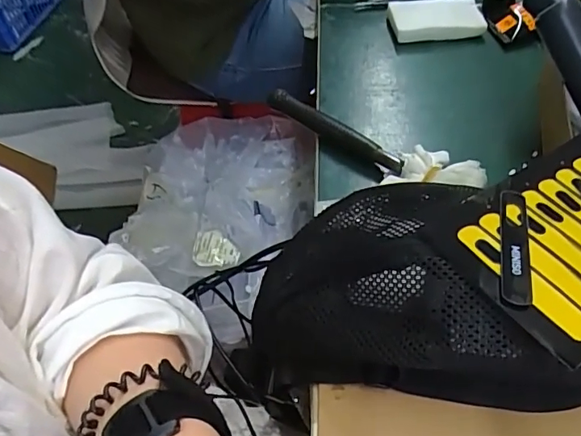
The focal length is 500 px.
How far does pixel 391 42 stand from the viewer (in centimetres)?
56.5

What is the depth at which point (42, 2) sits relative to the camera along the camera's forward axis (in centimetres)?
185.4

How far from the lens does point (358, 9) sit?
2.006ft

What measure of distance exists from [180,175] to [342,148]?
38.5 centimetres

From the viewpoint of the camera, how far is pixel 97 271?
312mm

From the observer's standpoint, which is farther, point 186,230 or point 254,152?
point 254,152

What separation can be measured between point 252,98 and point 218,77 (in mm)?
61

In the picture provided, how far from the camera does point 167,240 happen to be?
0.67m

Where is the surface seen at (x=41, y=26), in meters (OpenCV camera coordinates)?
(-0.795, -0.616, 1.857)

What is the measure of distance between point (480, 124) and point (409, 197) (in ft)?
0.53

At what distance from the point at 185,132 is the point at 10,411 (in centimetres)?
70.2

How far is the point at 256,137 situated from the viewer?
86.1 centimetres

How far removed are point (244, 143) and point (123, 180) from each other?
2.253 feet

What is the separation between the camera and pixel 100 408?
257mm

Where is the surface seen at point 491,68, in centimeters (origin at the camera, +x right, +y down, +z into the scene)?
(22.1, -16.2, 53.1)

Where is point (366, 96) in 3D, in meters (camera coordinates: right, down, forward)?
(0.080, -0.121, 0.509)

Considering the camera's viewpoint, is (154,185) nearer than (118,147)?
Yes

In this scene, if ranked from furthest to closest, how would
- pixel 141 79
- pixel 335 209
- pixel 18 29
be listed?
pixel 18 29
pixel 141 79
pixel 335 209

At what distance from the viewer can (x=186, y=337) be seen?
0.30 meters

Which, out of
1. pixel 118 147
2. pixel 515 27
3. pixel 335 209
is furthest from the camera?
pixel 118 147

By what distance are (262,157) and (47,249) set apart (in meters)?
0.58

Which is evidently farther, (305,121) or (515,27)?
(515,27)

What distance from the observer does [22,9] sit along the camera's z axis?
5.981 ft
